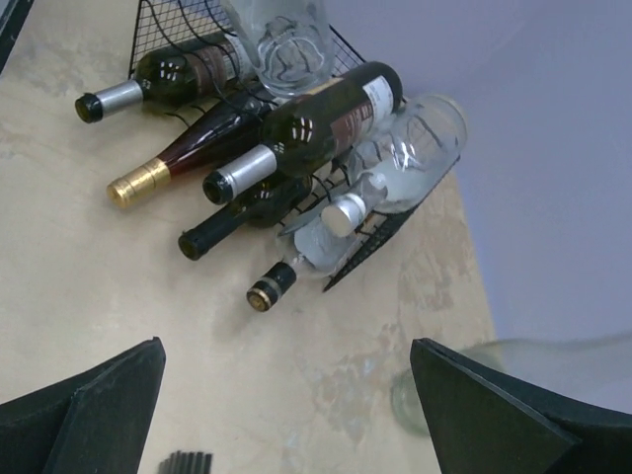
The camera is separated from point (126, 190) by 424 mm.
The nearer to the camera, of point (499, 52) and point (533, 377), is point (533, 377).
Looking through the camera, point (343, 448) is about 459 mm away.
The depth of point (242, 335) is 463 mm.
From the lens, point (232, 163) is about 369 mm away.
